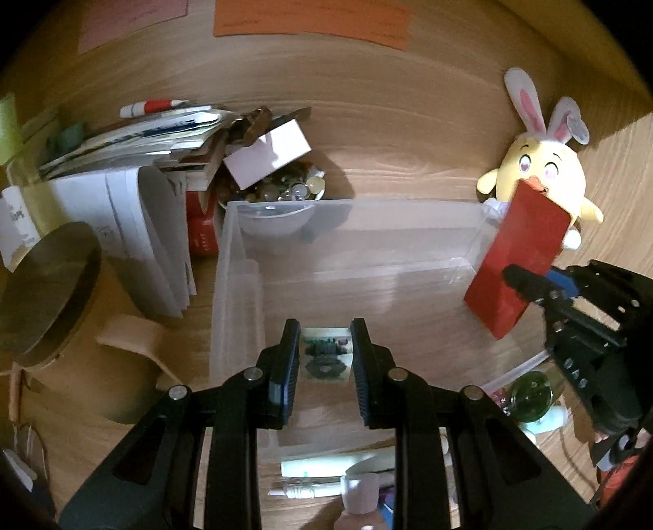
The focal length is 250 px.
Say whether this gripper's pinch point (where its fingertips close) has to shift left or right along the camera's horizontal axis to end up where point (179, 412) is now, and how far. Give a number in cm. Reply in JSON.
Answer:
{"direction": "left", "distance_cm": 4.4}

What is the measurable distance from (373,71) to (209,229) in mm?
241

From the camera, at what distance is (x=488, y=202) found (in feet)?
1.047

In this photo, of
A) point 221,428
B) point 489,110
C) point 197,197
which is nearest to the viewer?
point 221,428

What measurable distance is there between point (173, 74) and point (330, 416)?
34.0 cm

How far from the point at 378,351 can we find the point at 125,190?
0.152 meters

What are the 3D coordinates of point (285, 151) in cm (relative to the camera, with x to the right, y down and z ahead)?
(-3.6, -9.7, 20.0)

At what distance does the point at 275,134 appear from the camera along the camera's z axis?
0.190 meters

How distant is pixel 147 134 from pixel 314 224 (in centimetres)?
14.9

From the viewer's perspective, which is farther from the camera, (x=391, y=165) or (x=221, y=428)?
(x=391, y=165)

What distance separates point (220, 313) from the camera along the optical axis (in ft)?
0.349

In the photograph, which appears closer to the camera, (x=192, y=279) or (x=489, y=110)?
(x=192, y=279)

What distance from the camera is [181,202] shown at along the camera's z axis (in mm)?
165

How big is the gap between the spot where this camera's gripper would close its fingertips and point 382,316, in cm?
9.1

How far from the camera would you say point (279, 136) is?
0.192 m

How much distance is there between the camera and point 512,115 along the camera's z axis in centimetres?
26.3

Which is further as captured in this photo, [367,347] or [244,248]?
[244,248]

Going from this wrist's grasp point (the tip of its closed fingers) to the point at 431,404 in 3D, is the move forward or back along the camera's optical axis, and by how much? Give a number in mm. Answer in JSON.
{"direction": "back", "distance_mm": 69}

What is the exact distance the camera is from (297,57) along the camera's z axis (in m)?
0.192

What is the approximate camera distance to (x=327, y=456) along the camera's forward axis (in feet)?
0.378

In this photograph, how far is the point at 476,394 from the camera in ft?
0.203

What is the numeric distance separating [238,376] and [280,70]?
0.269 meters

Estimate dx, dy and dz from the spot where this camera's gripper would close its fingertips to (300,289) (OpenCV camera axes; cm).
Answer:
(-2.2, -1.2, 8.8)

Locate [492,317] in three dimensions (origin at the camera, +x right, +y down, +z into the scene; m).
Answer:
(0.148, 0.048, 0.184)

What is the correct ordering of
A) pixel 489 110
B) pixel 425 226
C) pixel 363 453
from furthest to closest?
pixel 489 110
pixel 425 226
pixel 363 453

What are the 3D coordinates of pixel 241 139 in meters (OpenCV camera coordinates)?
(-0.077, -0.113, 0.199)

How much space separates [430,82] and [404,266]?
232 mm
